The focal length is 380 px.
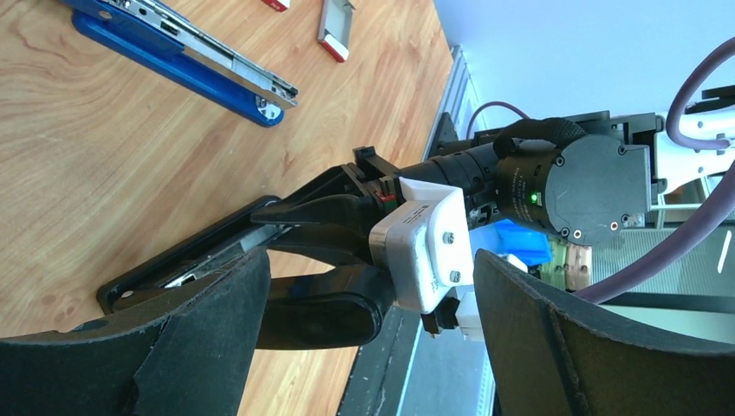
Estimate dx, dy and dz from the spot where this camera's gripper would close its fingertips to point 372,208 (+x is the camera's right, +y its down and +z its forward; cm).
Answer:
(0.0, -1.9, 6.1)

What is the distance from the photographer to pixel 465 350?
71.1 cm

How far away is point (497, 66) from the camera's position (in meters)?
0.808

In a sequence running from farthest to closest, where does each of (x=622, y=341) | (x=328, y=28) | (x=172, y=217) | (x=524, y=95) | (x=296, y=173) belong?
(x=524, y=95), (x=328, y=28), (x=296, y=173), (x=172, y=217), (x=622, y=341)

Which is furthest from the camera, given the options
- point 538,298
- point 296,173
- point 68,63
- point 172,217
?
point 296,173

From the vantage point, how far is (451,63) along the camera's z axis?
0.746 m

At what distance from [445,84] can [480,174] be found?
0.519 m

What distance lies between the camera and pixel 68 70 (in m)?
0.201

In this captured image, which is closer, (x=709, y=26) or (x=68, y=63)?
(x=68, y=63)

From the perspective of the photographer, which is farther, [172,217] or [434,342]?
[434,342]

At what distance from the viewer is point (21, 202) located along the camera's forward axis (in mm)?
182

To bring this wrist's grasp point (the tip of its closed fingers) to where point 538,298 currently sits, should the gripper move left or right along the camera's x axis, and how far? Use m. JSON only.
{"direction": "right", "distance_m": 0.043}

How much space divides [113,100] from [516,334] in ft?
0.809

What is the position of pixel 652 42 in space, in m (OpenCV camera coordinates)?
(0.509, -0.309, 0.678)

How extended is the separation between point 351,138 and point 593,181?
0.288 meters

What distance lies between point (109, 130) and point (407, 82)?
431mm

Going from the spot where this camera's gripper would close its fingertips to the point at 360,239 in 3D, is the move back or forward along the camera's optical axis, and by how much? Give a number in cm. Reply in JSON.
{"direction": "forward", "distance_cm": 10.1}

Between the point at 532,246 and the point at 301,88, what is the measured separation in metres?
0.778

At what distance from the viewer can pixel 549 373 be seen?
85 mm

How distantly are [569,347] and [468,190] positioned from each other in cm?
17.2

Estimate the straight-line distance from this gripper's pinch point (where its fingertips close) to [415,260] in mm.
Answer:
20

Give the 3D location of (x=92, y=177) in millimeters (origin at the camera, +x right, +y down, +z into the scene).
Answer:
(-158, -19, 208)

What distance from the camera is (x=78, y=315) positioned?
0.653 ft

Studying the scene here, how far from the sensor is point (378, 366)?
1.459 feet

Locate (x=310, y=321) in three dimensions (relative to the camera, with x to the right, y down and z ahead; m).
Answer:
(-0.025, 0.044, 0.148)

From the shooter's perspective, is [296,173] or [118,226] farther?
[296,173]

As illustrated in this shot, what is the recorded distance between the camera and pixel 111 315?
0.258 feet
